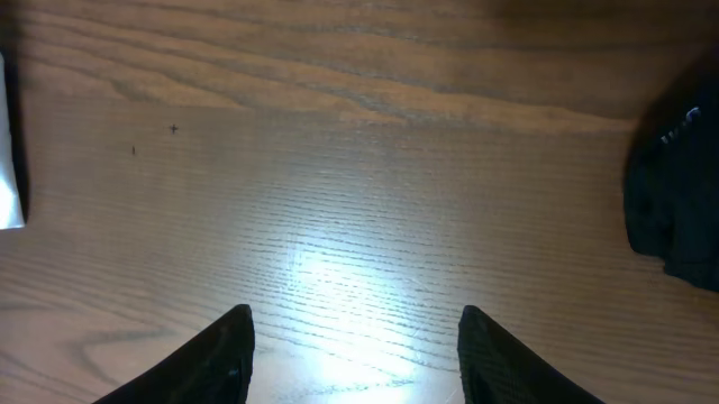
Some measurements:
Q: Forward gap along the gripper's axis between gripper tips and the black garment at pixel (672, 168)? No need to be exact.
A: about 9 cm
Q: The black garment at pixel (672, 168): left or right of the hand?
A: right
